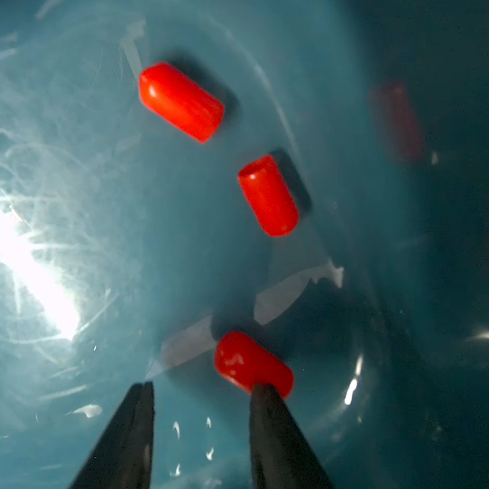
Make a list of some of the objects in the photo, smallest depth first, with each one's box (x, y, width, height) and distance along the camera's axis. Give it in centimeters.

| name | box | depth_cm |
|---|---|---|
| red plastic cap | [139, 63, 85, 80] | 7.3 |
| red plastic cap | [238, 155, 61, 82] | 8.2 |
| red plastic cap | [214, 331, 80, 67] | 9.7 |

